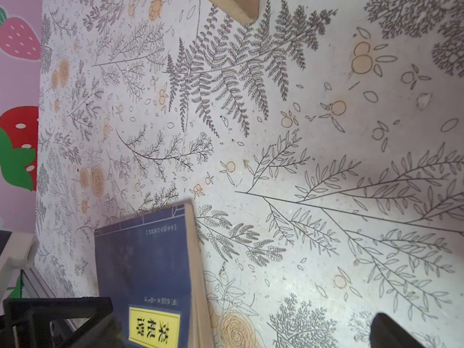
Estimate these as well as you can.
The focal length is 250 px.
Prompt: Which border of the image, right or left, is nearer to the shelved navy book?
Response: Left.

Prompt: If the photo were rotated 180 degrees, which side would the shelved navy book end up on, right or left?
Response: Right.

